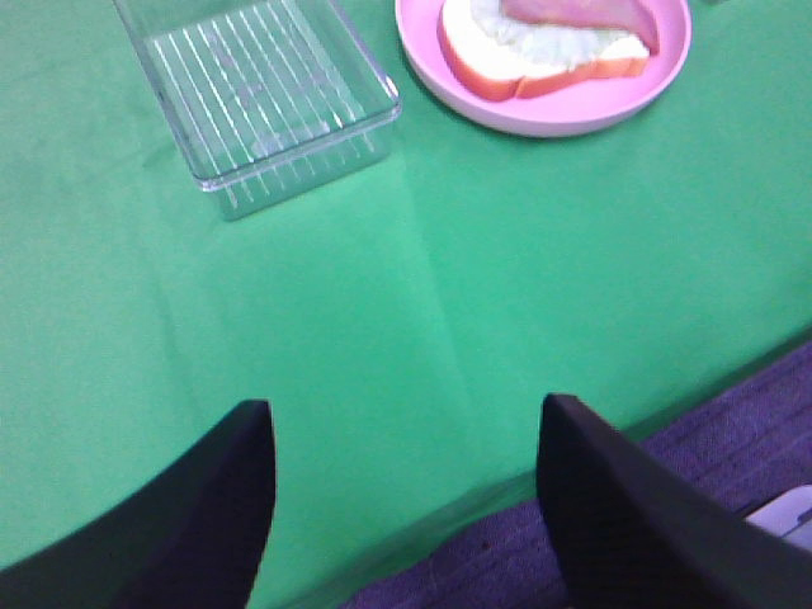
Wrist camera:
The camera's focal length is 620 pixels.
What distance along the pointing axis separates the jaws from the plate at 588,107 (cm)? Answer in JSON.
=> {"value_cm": 36}
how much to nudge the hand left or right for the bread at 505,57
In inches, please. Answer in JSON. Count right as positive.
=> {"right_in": 3}
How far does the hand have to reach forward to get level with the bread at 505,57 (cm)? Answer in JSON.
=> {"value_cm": 36}
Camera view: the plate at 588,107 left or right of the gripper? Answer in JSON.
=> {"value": "right"}
